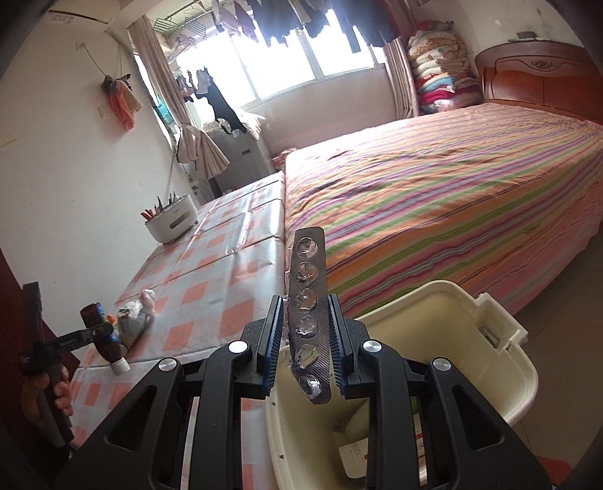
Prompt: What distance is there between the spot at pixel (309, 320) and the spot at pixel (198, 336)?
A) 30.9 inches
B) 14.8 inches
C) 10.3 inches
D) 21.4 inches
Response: C

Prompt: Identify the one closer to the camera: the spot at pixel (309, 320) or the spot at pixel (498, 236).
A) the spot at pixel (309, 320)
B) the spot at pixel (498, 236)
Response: A

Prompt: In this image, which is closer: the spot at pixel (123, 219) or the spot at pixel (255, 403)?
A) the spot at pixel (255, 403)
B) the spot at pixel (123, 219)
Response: A

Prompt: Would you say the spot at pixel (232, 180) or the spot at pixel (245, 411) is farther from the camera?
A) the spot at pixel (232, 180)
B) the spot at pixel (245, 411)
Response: A

